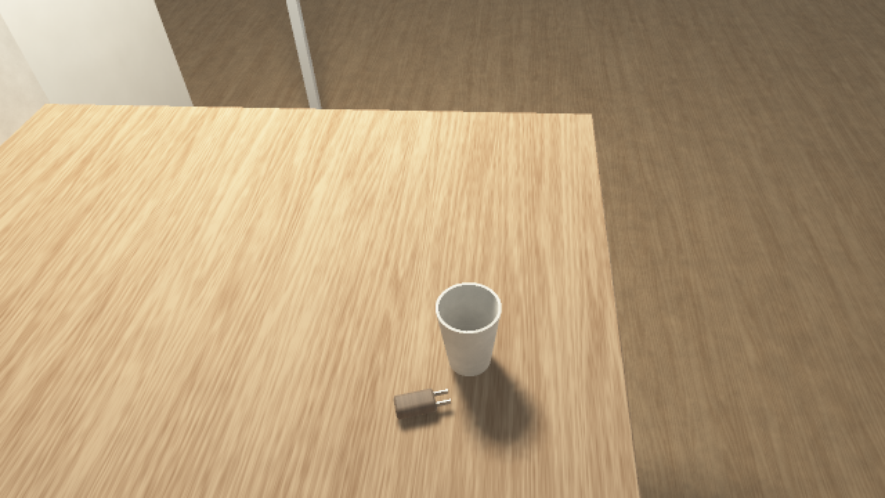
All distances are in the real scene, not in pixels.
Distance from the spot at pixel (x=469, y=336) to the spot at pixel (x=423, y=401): 0.089 m
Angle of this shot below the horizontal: 44°
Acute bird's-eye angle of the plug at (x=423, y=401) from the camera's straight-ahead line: 80°
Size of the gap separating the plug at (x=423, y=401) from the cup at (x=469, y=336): 0.028 m
